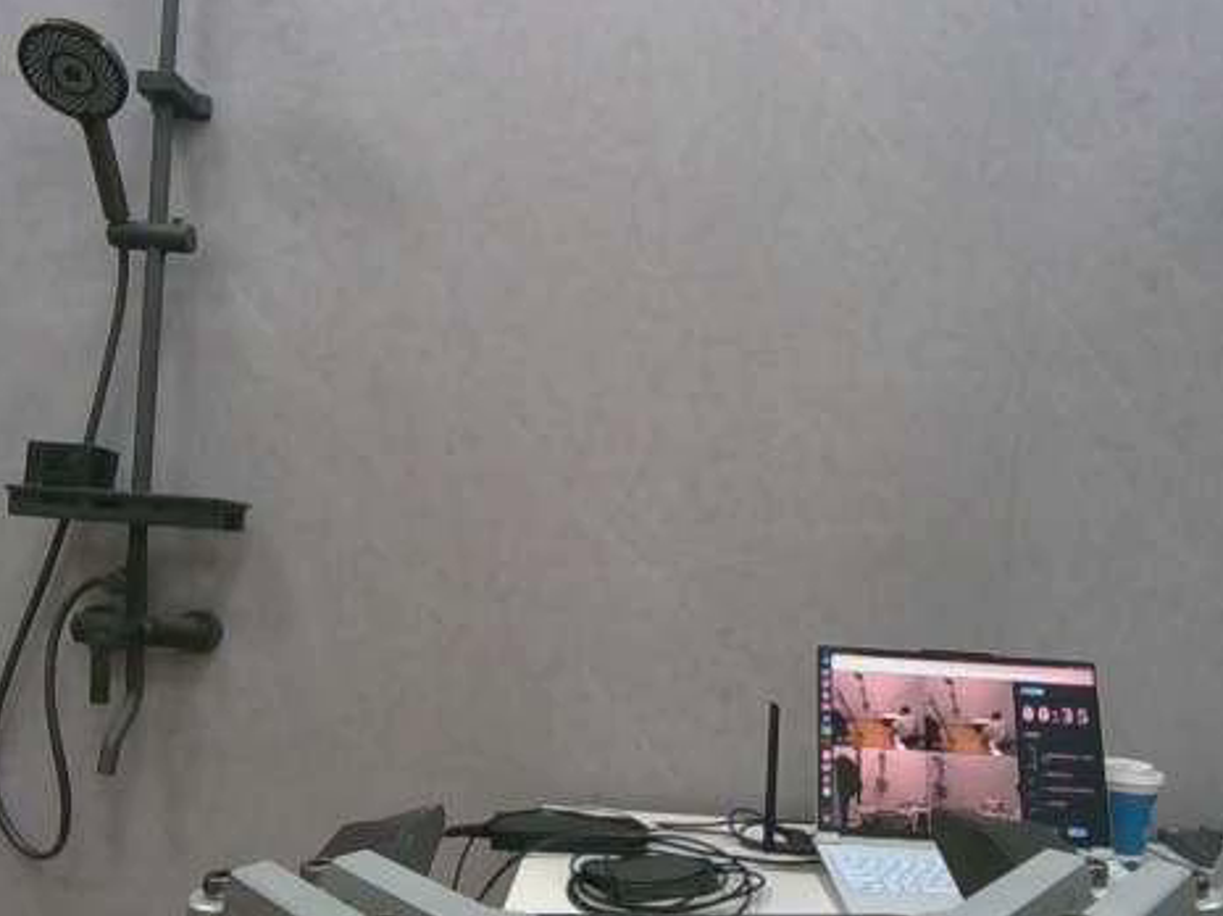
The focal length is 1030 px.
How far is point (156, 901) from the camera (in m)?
1.43
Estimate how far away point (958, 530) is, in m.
1.41
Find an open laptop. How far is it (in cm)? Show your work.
Position in the image: (961, 754)
Endpoints: (819, 779), (1103, 779)
Span in the image = 1103 - 819 = 284 px
Real span ≈ 33.6 cm
Depth = focal length * real span / span in the image = 1030 * 33.6 / 284 = 121.9 cm
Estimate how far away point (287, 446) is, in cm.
141.0
